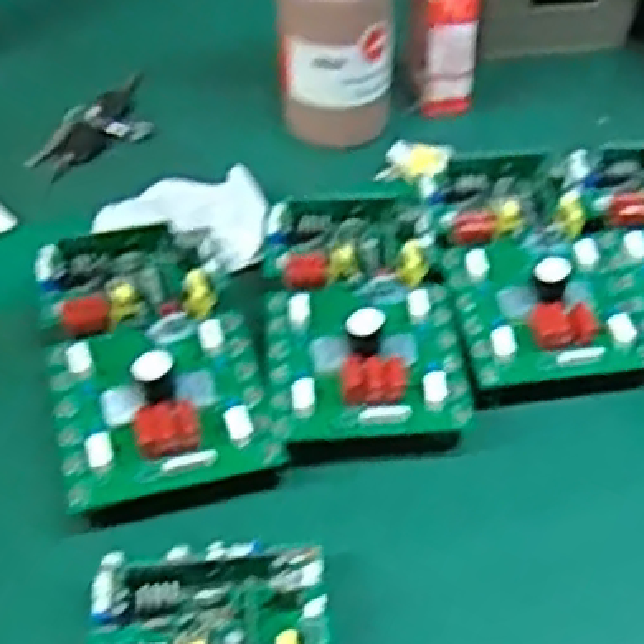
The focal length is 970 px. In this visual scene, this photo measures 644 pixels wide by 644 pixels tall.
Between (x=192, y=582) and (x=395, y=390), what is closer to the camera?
(x=192, y=582)

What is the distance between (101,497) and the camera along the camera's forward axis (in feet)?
1.857

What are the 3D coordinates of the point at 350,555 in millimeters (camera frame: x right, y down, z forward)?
(17, 137, 559)

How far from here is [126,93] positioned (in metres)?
0.903

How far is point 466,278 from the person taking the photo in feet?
2.256

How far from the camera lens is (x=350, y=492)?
586mm

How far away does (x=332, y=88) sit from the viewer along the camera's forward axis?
0.814 meters

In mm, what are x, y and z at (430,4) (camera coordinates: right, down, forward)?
(90, -253, 818)

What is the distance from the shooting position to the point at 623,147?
76.4cm

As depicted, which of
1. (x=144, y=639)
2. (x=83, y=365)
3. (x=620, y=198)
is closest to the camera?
(x=144, y=639)

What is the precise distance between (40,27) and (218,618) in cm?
66.8

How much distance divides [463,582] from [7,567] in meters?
0.256

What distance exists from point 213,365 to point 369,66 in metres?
0.312

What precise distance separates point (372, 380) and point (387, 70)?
328mm

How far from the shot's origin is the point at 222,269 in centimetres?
70.7

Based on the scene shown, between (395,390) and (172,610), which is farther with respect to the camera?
(395,390)

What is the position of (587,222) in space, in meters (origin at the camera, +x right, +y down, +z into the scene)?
(0.198, -0.074, 0.723)

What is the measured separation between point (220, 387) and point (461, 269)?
7.66 inches

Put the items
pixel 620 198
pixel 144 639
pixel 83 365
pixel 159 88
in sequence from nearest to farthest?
pixel 144 639, pixel 83 365, pixel 620 198, pixel 159 88

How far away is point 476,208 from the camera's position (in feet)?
2.419

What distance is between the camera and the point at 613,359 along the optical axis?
0.629m

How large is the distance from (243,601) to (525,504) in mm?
186
